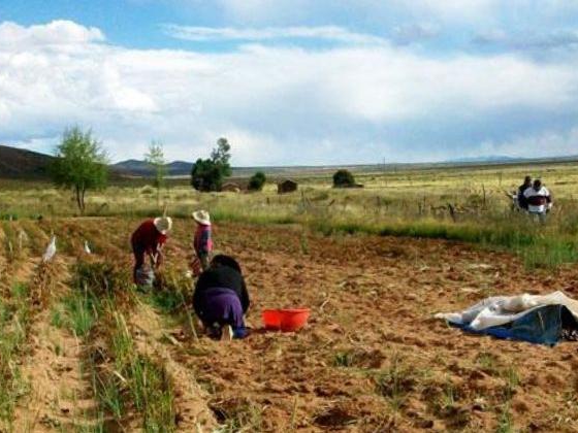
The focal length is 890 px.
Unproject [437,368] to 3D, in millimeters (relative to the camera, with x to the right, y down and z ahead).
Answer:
(1244, 1281, 7591)

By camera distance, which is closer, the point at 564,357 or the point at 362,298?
the point at 564,357

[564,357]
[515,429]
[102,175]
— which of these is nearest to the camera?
[515,429]

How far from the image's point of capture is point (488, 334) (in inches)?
370

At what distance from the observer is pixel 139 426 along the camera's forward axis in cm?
592

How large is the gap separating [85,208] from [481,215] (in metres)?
26.2

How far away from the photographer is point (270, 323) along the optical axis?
32.1 feet

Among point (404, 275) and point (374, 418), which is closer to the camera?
point (374, 418)

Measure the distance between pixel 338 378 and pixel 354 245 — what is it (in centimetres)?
1343

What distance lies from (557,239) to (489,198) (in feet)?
71.7

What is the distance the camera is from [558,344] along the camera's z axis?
875cm

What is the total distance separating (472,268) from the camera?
15.2m

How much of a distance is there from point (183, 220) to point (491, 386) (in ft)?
85.8

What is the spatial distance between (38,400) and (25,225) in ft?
76.9

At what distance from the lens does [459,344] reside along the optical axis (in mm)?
8763

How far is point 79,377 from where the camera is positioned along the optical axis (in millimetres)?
7676

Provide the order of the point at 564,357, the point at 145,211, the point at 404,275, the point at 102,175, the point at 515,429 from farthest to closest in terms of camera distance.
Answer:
1. the point at 102,175
2. the point at 145,211
3. the point at 404,275
4. the point at 564,357
5. the point at 515,429

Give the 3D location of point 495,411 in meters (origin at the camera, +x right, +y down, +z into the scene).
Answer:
(1.43, 1.35, 6.24)

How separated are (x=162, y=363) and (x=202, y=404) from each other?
0.90m

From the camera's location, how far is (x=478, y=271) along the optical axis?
14.9 m

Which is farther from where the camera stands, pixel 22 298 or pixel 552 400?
pixel 22 298

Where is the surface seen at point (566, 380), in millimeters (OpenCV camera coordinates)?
(2183, 1298, 7160)

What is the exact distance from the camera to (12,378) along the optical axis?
21.3 ft
